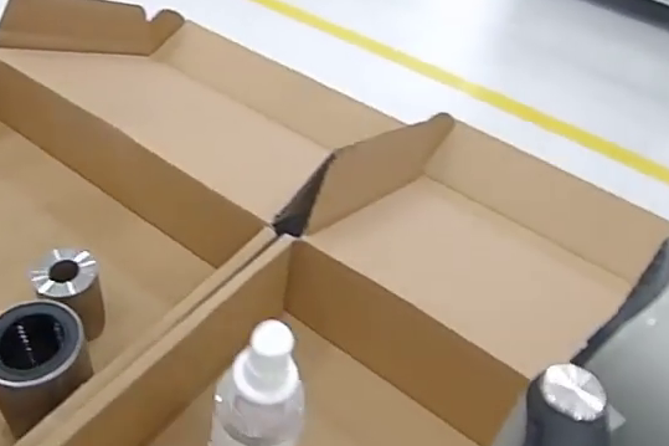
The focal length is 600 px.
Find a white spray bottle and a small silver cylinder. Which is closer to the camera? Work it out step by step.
White spray bottle: pixel (257, 431), depth: about 24.4 cm
Small silver cylinder: pixel (65, 283), depth: about 33.5 cm
Depths: 24.4 < 33.5
Closer to the camera: white spray bottle
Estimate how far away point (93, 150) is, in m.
0.45
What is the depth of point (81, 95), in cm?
46.0
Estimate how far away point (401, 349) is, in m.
0.35
